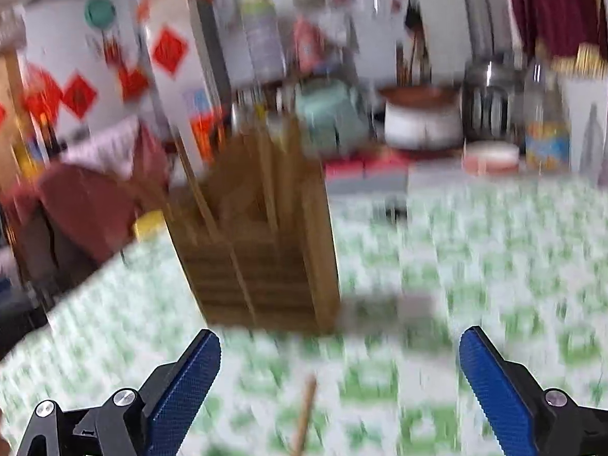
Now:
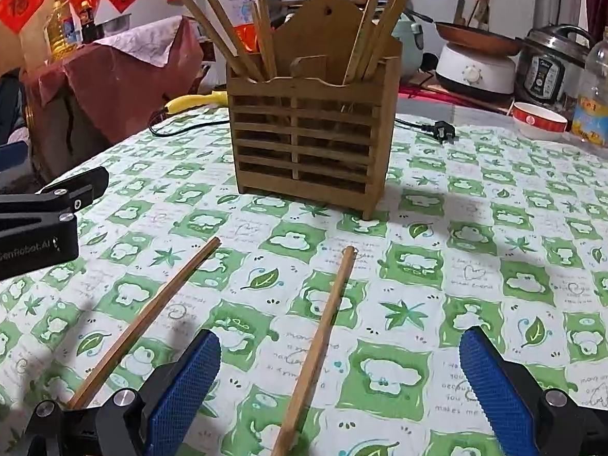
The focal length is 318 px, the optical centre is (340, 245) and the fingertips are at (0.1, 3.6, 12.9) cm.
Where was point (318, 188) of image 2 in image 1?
[275, 317]
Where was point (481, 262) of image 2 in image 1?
[436, 363]
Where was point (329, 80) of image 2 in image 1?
[257, 219]
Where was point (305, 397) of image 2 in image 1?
out of view
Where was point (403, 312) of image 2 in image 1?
[362, 432]
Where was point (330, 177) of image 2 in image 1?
[282, 306]
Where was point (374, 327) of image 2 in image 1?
[338, 451]
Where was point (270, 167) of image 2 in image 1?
[229, 303]
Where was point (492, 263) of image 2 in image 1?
[447, 360]
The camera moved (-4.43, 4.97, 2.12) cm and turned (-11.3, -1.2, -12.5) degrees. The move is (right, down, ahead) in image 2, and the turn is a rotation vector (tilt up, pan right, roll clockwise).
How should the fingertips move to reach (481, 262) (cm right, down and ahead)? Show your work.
Same point in image 1: (436, 363)
Lens distortion: too large to triangulate
Depth ≈ 23.1 cm
Right of the camera ≈ 11.0 cm
Down from the camera ≈ 1.4 cm
Offset = (right, down, depth) − fingertips = (11.0, 1.4, 23.1) − (0.1, 3.6, 12.9) = (10.9, -2.2, 10.2) cm
Is that point where the fingertips would close? no
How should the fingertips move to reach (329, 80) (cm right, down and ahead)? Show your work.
Same point in image 1: (257, 219)
Lens distortion: too large to triangulate
Depth ≈ 27.1 cm
Right of the camera ≈ -1.1 cm
Down from the camera ≈ -15.5 cm
Offset = (right, down, depth) − fingertips = (-1.1, -15.5, 27.1) − (0.1, 3.6, 12.9) = (-1.2, -19.1, 14.2) cm
Is that point where the fingertips would close? no
